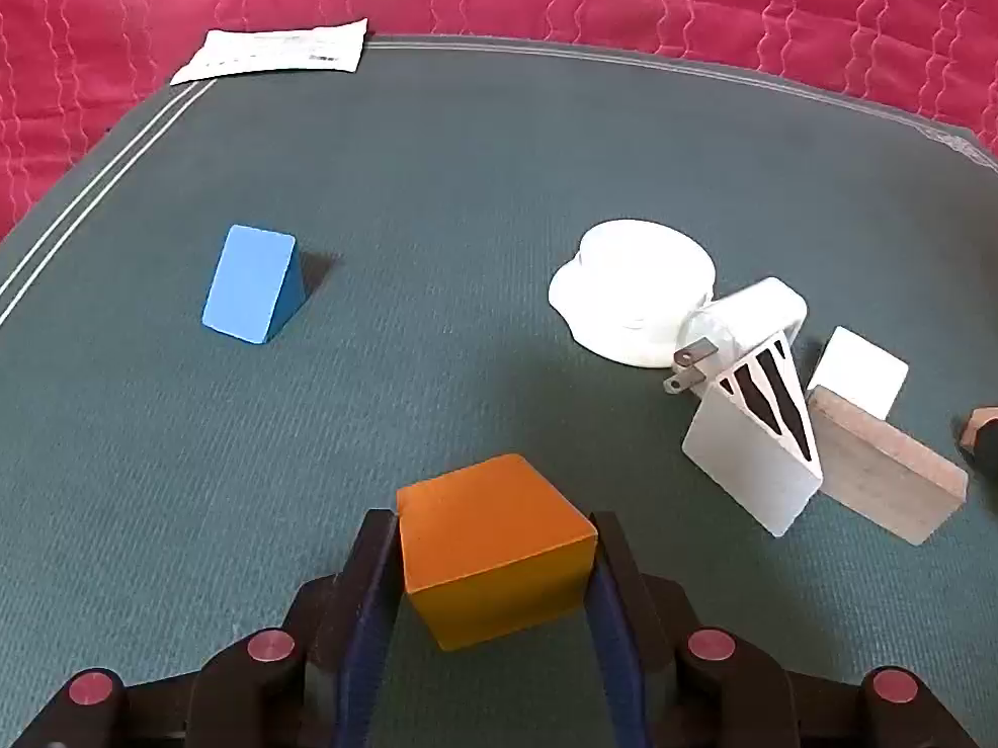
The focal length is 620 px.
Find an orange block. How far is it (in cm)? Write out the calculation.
Position in the image: (494, 570)
Edge pixels: (404, 578), (586, 518)
Apparent size = √((586 − 404)² + (578 − 518)²) = 192 px
Physical size ≈ 3.2 cm
Distance = focal length × physical size ÷ apparent size = 620 × 3.2 ÷ 192 = 10.3 cm
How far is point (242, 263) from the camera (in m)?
0.201
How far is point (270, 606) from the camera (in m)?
0.137
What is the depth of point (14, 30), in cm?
43.2
